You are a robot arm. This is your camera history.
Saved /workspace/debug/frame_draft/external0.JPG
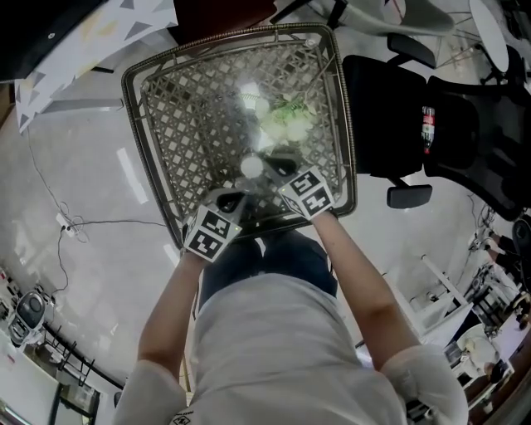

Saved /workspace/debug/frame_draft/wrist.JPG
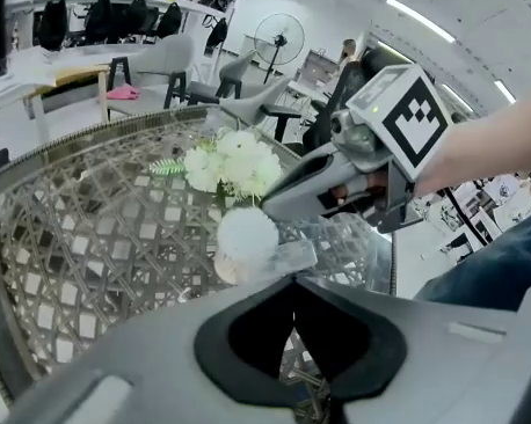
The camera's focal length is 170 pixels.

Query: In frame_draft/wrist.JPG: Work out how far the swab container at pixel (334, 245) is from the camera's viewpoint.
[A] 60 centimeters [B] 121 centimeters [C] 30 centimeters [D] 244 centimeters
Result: [C] 30 centimeters
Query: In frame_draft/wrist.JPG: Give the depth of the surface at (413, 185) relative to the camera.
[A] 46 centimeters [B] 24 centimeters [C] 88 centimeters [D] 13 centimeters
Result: [D] 13 centimeters
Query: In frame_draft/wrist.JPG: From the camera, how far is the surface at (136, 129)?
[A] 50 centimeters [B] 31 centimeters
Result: [B] 31 centimeters
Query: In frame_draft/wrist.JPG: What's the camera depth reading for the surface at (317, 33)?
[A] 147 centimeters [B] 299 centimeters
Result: [B] 299 centimeters
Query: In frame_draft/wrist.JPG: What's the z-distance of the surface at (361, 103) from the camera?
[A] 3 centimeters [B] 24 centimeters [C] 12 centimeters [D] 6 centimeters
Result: [C] 12 centimeters
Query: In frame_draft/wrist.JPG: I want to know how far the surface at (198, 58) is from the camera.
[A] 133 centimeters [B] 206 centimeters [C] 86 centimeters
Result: [A] 133 centimeters
